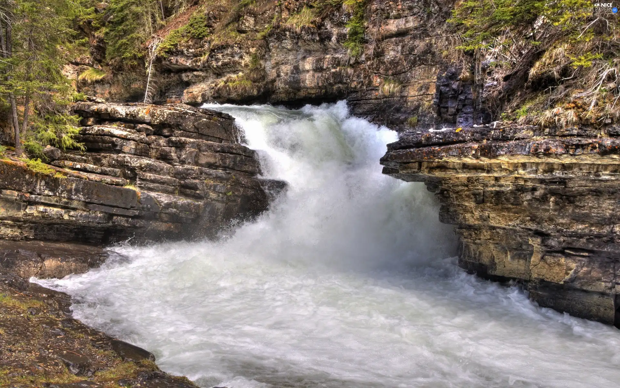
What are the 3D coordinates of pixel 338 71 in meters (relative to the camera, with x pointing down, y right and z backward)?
(-4.89, 1.13, -16.11)

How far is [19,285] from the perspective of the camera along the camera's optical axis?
271 inches

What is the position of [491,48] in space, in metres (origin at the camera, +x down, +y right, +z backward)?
(-3.39, 4.24, -9.43)

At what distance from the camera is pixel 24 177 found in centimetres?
848

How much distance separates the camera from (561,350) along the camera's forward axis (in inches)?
250

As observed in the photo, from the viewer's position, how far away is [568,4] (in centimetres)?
662

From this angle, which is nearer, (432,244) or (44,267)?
(44,267)

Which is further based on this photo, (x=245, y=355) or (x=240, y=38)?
(x=240, y=38)

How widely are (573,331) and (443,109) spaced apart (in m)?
6.95

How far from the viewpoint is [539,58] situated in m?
8.34

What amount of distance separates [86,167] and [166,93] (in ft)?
37.4

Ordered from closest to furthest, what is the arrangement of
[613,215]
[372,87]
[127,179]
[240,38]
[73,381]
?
[73,381], [613,215], [127,179], [372,87], [240,38]

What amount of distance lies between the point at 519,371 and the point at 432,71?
11294 millimetres

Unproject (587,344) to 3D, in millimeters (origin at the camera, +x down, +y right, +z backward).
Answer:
(2457, 4526, -6578)

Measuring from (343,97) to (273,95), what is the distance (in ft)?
10.9

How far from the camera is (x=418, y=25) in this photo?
48.6ft

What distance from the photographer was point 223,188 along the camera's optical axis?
11.6m

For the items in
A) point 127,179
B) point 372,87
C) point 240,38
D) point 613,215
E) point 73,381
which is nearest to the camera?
point 73,381

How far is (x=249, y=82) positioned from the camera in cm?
1817

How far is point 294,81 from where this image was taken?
55.7ft

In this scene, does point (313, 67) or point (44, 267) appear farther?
point (313, 67)

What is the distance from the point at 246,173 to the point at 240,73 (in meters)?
8.03

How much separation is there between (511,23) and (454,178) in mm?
3945
